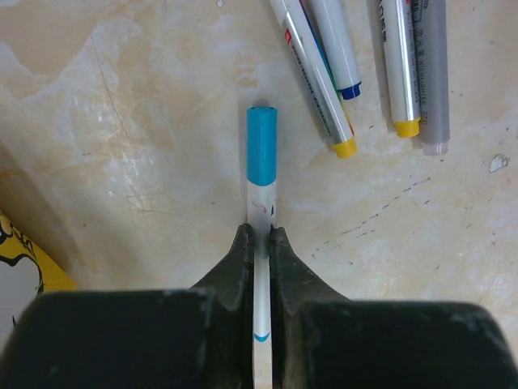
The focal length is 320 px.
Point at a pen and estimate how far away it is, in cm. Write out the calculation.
Pixel: (394, 11)
Edges: (386, 69), (415, 67)
Apparent span = √((415 − 386)² + (69 − 67)²) = 29 px
True span ≈ 1.1 cm
Distance = focal length × true span ÷ apparent span = 320 × 1.1 ÷ 29 = 12.1 cm
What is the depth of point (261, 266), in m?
0.101
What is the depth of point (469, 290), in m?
0.178
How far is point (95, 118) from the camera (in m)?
0.130
